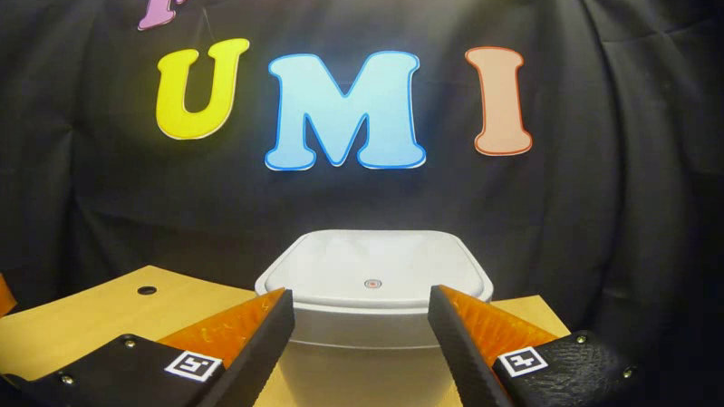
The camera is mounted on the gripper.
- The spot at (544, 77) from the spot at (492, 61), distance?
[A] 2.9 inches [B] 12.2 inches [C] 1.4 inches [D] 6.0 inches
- D
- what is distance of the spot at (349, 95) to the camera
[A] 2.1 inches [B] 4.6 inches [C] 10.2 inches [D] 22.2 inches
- D
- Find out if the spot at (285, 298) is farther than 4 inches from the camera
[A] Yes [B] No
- A
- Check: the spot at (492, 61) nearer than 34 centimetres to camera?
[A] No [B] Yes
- A
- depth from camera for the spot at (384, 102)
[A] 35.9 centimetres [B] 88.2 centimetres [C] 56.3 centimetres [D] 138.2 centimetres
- C
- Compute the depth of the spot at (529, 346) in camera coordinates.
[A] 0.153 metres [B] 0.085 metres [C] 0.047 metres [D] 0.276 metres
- B
